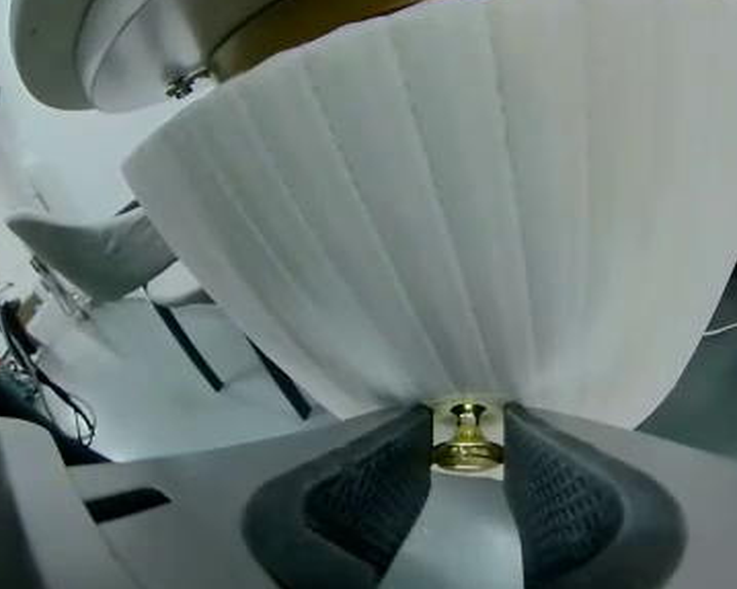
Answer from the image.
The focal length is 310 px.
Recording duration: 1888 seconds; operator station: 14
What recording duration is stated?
The stated recording duration is 1888 seconds.
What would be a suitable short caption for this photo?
Robot gripper at a ribbed white object
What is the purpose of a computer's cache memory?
Cache memory stores frequently used data so that the processor can access it quickly.
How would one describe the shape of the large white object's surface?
It is curved and ribbed, with long vertical flutes that converge toward the bottom of the view.
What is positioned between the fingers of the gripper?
A small shiny gold knob
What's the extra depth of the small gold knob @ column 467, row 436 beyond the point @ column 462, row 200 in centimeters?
Depth difference is 3.3 cm.
